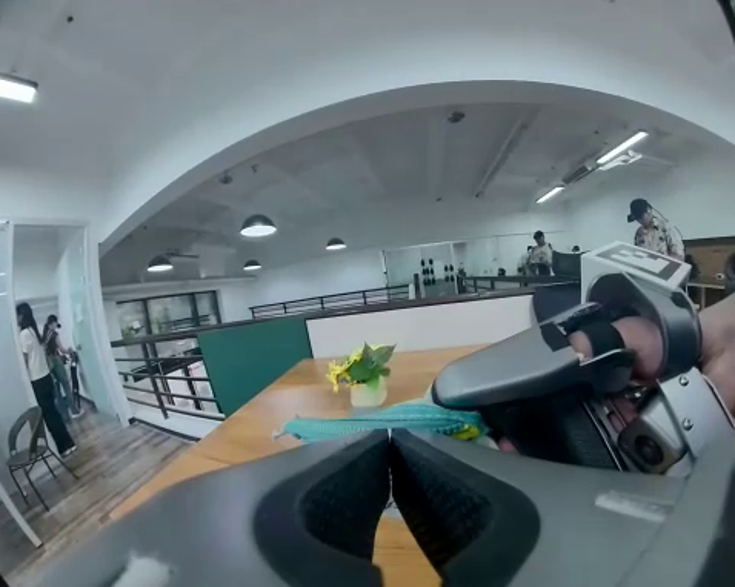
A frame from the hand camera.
**Distance of pixel 283,166 relative to pixel 500,317? Answer in mm.**
3815 millimetres.

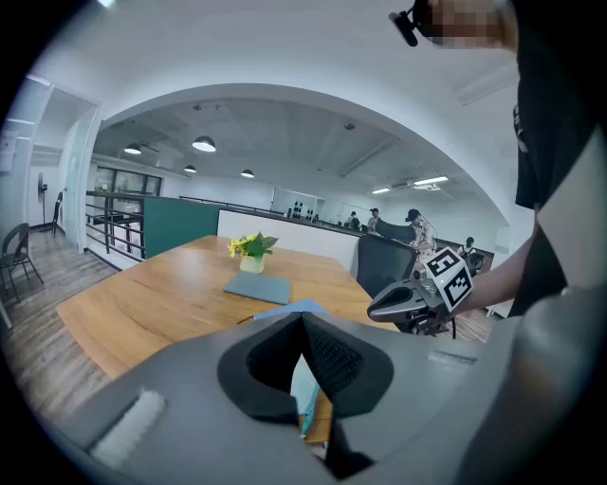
**Distance of pixel 211,173 relative to pixel 283,114? Answer in mm.**
3480 millimetres.

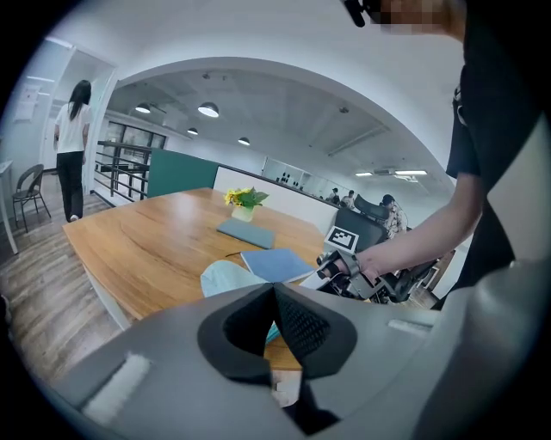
**Distance of pixel 263,100 relative to pixel 319,123? Answer in mm.**
1797 millimetres.

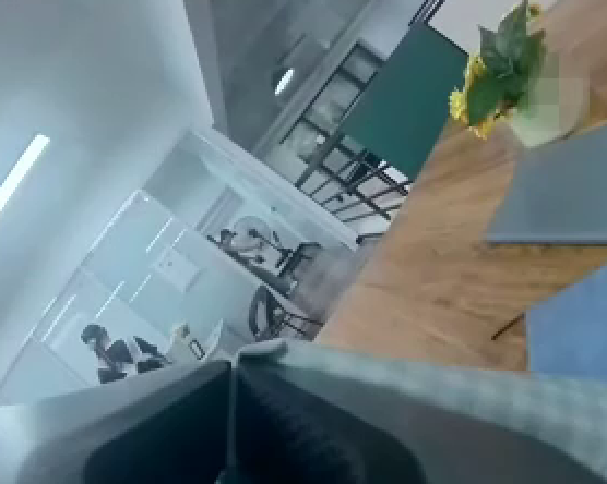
**Distance of pixel 5,225 relative to pixel 38,249? Answer in mm.**
641 millimetres.

